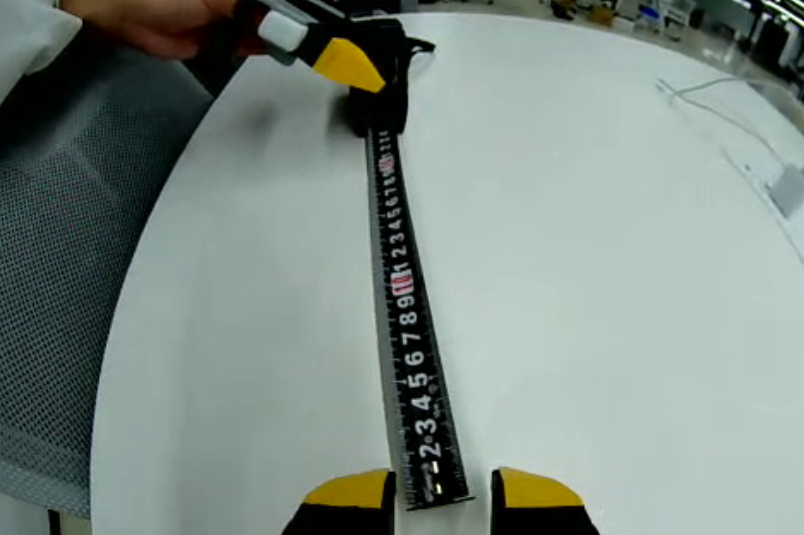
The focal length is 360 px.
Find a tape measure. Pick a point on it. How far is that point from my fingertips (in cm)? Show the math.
Where the fingertips would meet: at (453, 456), depth ≈ 12.5 cm
Tape measure: at (417, 403), depth ≈ 14.2 cm
Forward = object depth - fingertip depth = 14.2 - 12.5 = 1.7 cm
Right of the fingertips ≈ -1.4 cm
Down from the fingertips ≈ -1.6 cm
Distance = √(forward² + right² + down²) = √(1.7² + (-1.4)² + (-1.6)²) = 2.7 cm
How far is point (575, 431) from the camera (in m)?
0.150
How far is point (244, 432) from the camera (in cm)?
14.0
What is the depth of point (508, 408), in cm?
15.5
